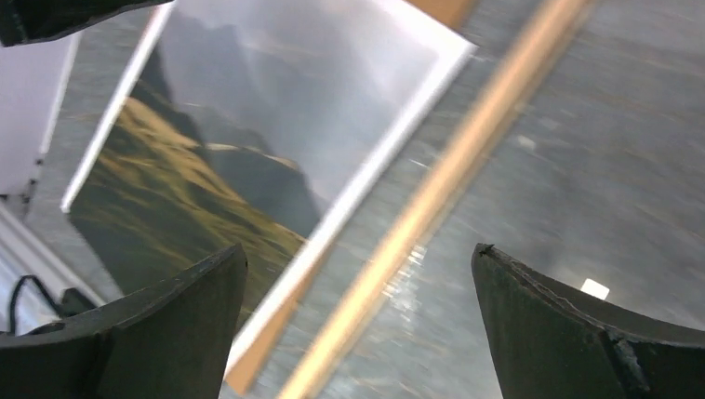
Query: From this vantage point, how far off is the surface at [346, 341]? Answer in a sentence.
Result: The camera is 0.320 m from the surface at [346, 341].
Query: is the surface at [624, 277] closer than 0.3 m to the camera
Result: Yes.
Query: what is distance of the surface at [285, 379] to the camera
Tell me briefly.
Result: Maybe 0.346 m.
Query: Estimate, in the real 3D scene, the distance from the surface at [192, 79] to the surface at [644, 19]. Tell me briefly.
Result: Just about 0.369 m.
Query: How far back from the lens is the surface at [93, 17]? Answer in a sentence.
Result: It's about 0.209 m away.
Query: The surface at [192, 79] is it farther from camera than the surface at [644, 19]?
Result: Yes.
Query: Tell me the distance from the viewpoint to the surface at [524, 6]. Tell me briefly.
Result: Close to 0.269 m.
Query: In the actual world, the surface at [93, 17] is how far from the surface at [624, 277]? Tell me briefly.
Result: 0.332 m or so.
